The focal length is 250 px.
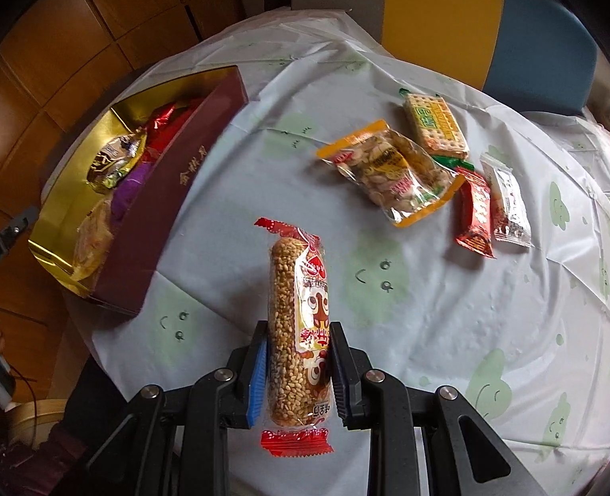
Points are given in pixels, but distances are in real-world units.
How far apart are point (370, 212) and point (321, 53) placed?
0.292 metres

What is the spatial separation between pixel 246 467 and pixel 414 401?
0.422 ft

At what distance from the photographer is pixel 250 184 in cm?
19.7

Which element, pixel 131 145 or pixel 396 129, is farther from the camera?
pixel 131 145

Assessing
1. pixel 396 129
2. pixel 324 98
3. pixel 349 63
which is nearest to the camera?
pixel 396 129

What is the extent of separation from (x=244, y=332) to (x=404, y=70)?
37.6 cm

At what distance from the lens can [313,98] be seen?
9.27 inches

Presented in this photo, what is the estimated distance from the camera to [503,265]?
14.9cm

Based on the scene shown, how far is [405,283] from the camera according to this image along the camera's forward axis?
0.154 metres

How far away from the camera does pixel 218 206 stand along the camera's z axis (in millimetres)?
191

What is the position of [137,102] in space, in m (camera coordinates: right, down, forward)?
(-0.262, -0.239, 0.273)

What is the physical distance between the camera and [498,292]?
0.466 ft

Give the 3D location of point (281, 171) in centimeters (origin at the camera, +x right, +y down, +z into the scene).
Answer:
(-1.9, -6.4, 19.8)

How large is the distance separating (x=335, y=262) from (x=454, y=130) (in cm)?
17.9

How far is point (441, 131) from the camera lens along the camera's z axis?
186 mm

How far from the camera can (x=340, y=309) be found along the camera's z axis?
0.494ft

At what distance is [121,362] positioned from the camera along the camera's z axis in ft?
0.483

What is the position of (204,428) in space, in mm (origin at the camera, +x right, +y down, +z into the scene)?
(-27, 48, 48)

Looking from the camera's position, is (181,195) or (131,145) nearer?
(181,195)

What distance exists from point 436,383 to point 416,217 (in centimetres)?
11.3

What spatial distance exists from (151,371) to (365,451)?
0.531 ft

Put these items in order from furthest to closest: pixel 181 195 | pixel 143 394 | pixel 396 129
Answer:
pixel 396 129 → pixel 181 195 → pixel 143 394

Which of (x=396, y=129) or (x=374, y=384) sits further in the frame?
(x=396, y=129)
